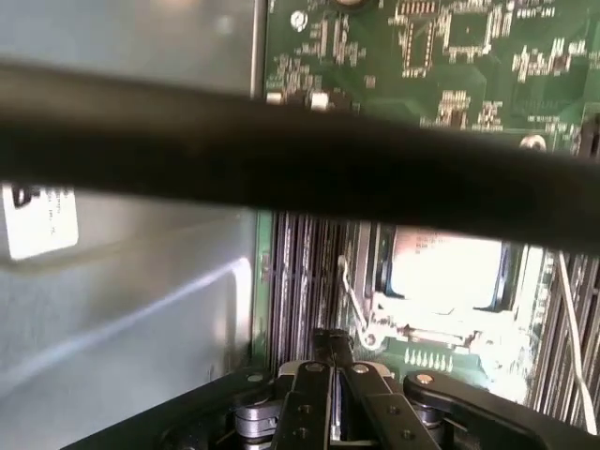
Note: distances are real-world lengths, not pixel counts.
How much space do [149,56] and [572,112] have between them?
154mm

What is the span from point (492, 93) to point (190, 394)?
154 mm

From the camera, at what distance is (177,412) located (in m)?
0.090

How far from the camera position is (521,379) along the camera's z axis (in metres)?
0.161

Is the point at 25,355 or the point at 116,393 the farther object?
the point at 116,393

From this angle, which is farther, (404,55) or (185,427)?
(404,55)

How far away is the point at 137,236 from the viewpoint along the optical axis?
0.370 feet

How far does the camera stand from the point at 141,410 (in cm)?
13.1

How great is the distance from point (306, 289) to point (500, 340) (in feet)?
0.295

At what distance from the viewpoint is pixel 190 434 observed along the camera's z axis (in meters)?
0.088

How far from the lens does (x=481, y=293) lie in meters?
0.155

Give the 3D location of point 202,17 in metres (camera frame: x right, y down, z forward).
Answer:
(-0.036, -0.077, 0.133)

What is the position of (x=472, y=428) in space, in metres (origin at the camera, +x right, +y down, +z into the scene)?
(0.044, 0.051, 0.093)

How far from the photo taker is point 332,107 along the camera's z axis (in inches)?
6.01

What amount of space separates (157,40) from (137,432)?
0.356 ft

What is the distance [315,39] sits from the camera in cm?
16.7

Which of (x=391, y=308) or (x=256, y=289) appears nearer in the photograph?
(x=391, y=308)
